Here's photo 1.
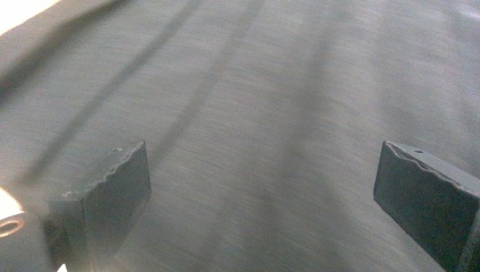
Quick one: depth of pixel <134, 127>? 18.4 cm
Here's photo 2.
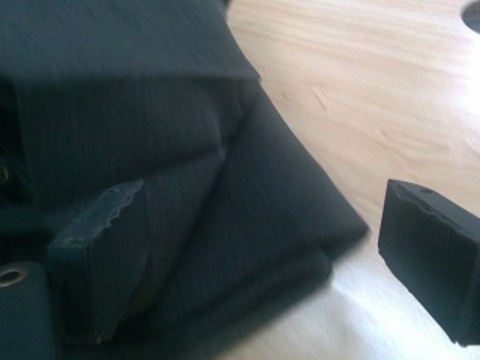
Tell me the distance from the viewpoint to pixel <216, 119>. 18.0 cm
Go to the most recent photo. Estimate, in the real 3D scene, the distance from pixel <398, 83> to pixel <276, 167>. 11.0 cm
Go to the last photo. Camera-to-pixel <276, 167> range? 17.5 cm
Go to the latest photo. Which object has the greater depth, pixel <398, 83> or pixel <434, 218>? pixel <398, 83>
